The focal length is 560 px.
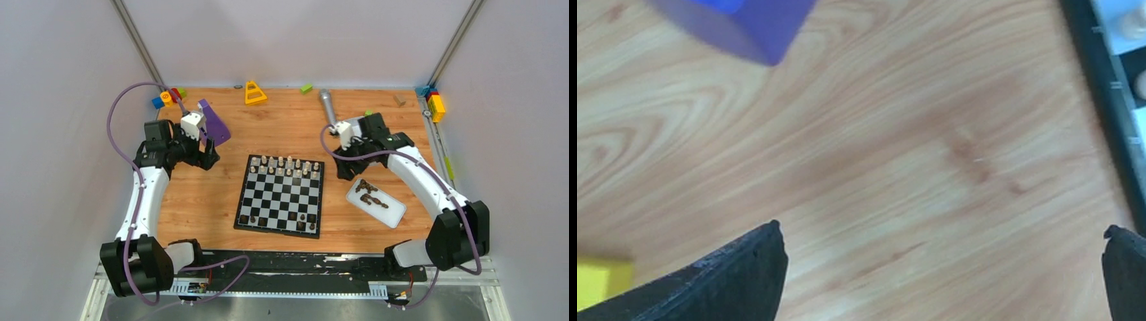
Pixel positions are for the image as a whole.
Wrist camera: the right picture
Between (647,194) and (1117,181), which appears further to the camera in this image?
(647,194)

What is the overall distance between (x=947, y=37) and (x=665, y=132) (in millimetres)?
164

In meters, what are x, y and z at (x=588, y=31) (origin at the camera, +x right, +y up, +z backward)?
(-0.147, 0.071, -0.332)

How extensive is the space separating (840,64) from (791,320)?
14.3 centimetres

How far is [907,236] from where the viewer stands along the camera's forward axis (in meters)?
0.307

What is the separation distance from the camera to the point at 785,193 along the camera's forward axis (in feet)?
1.036

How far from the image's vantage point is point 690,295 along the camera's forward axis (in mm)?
100

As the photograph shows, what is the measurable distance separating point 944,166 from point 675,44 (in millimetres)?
163

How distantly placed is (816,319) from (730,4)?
168 mm

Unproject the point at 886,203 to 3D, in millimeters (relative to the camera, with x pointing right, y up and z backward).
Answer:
(15, -24, -309)

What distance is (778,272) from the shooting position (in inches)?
5.87

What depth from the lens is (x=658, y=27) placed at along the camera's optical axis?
0.328 metres

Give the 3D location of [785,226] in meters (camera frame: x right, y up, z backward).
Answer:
(-0.040, -0.037, -0.315)

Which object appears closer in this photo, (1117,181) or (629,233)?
(1117,181)

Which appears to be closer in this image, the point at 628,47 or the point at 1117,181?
the point at 1117,181

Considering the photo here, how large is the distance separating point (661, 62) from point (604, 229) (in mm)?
96

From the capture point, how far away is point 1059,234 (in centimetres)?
29.8

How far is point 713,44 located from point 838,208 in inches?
4.44

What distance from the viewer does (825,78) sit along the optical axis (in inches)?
12.49

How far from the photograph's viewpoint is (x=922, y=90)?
12.24 inches

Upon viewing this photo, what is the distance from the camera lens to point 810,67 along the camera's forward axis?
0.318 m
